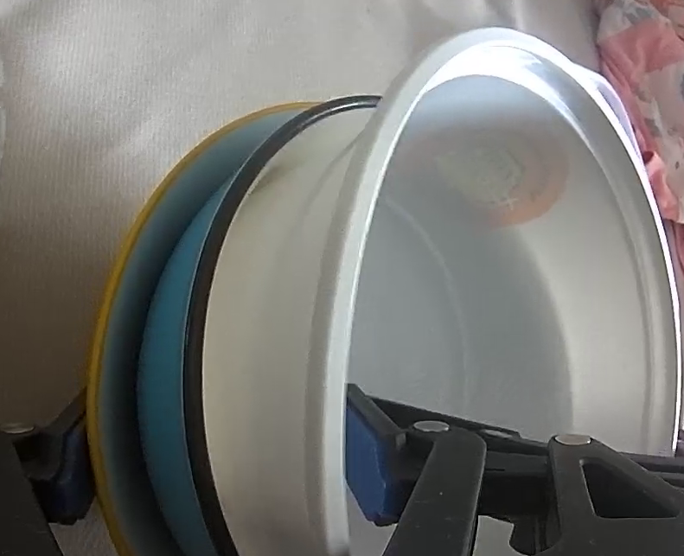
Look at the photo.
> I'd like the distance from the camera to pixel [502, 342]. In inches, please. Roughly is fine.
That's 7 in.
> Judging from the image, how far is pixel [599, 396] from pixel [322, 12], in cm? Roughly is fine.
Around 21 cm.
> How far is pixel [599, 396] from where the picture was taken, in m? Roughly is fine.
About 0.17 m from the camera.
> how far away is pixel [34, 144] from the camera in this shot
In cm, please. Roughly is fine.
Around 18 cm.
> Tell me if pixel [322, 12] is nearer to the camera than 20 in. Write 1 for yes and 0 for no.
1
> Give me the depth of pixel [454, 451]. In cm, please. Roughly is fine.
It's about 9 cm away.
